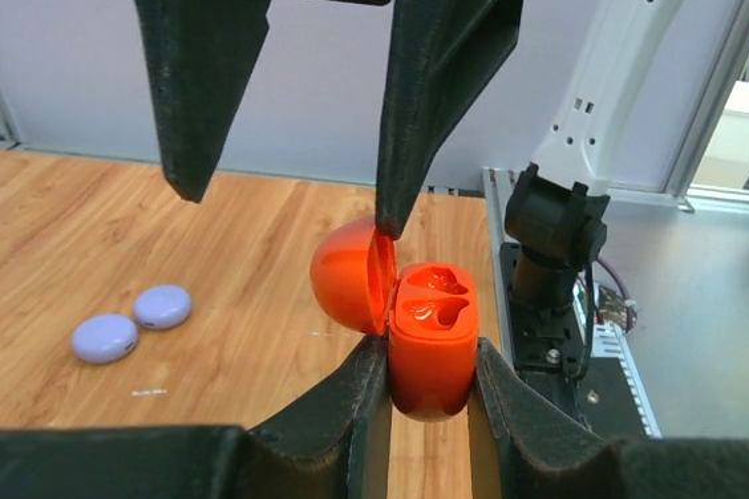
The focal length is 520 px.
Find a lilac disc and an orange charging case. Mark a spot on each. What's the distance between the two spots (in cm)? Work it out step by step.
Lilac disc: pixel (104, 339), depth ≈ 43.1 cm
Orange charging case: pixel (426, 305), depth ≈ 12.2 cm
Gap across the image ≈ 27.8 cm
Depth gap = 43.1 − 12.2 = 30.9 cm
Total distance = √(gap across the image² + depth gap²) = √(27.8² + 30.9²) = 41.6 cm
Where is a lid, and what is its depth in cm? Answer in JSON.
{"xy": [352, 267], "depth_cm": 11.3}
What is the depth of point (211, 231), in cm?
60.0
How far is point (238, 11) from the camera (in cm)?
13.9
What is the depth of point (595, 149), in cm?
42.3
